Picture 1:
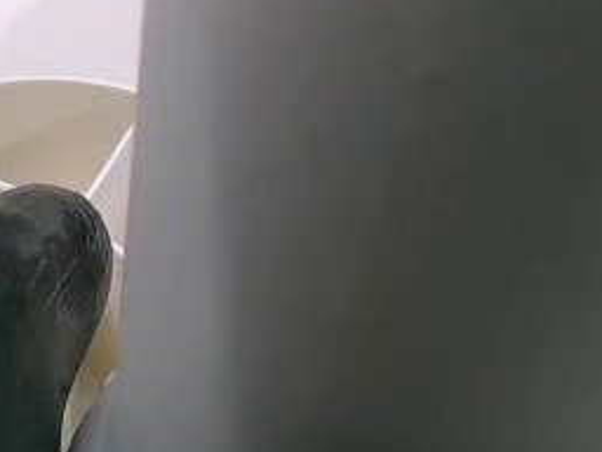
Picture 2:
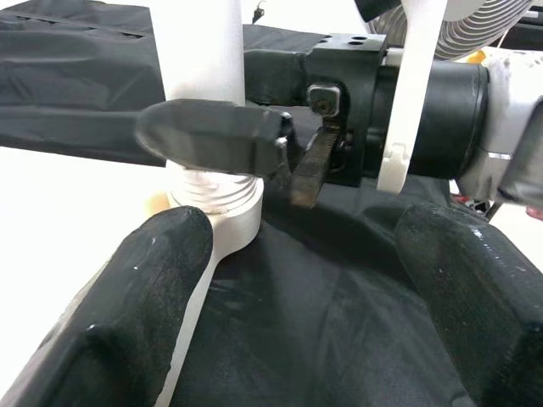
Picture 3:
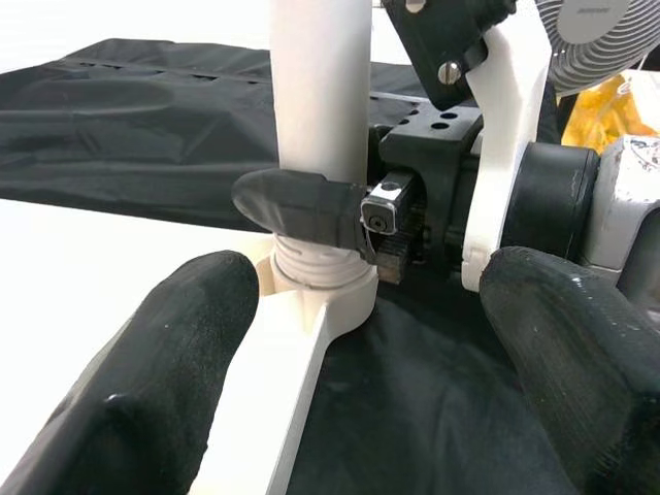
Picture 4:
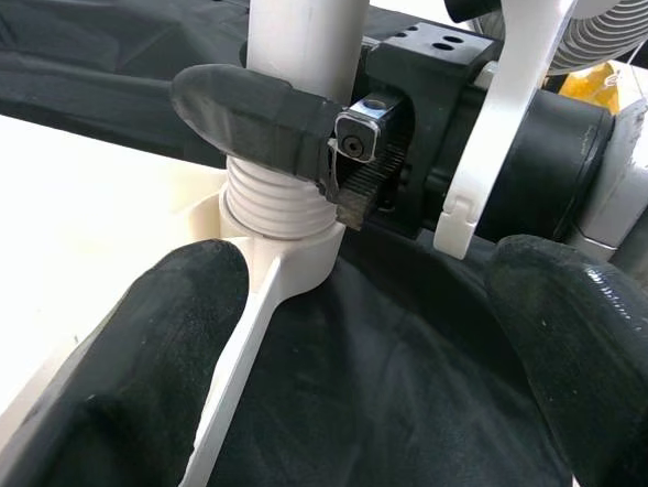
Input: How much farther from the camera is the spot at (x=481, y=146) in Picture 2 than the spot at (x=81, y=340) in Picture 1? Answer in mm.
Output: 32
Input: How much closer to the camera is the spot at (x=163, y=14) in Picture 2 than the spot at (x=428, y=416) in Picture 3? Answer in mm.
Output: 50
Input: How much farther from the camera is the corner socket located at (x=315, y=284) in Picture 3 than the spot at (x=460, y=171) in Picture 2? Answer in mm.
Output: 51
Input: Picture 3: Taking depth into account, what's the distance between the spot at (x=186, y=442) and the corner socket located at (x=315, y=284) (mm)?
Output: 111
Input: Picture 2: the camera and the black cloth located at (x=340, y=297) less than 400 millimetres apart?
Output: Yep
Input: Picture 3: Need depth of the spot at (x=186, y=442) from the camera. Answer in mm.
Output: 63
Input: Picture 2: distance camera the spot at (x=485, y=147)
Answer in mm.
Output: 111
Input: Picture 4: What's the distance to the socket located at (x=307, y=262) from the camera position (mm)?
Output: 168
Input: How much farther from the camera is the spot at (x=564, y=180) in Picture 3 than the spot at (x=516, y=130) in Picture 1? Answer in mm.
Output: 64
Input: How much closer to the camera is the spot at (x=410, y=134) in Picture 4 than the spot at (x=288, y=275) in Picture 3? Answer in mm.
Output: 67
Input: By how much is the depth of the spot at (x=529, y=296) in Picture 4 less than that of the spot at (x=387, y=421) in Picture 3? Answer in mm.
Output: 85
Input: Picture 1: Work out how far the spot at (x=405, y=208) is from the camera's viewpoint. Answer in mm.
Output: 52
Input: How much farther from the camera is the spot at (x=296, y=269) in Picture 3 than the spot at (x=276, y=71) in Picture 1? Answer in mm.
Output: 121
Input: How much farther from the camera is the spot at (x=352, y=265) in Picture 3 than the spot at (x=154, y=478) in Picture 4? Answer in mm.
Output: 106
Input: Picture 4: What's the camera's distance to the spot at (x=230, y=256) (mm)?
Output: 92
